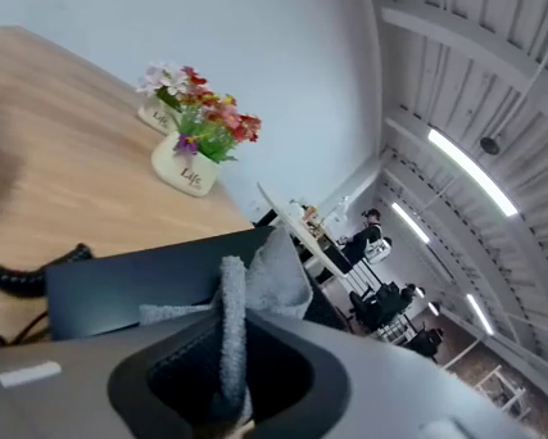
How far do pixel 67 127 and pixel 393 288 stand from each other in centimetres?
444.6

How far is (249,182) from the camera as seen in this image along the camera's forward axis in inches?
87.10

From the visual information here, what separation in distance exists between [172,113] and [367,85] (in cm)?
254.3

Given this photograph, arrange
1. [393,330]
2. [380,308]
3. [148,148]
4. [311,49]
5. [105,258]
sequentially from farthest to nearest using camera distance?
[393,330] → [380,308] → [311,49] → [148,148] → [105,258]

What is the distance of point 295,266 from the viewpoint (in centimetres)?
12.4

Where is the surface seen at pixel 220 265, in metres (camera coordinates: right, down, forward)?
(-0.037, 0.033, 0.131)

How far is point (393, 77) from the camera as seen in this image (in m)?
2.022

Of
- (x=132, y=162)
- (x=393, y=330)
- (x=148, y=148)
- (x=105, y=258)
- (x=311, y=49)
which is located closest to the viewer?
(x=105, y=258)

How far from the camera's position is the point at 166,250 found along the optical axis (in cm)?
11.5

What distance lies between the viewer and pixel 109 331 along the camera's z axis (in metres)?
0.066

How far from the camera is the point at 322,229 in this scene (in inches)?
57.41

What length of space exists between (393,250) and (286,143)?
401.0cm

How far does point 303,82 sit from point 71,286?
2021 millimetres

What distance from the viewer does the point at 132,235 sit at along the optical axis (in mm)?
165

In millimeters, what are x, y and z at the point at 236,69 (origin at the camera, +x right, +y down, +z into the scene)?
(-228, -1089, 1176)

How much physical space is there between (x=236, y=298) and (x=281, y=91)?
1.849 meters

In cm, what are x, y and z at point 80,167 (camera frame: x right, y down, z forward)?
(-22.1, -6.1, 15.1)

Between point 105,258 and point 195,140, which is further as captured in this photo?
point 195,140

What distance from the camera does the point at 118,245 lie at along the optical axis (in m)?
0.143

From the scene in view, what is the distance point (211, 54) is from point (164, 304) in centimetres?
148.7

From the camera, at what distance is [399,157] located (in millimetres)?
3479

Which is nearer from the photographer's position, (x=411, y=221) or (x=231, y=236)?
(x=231, y=236)

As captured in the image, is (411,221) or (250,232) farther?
(411,221)
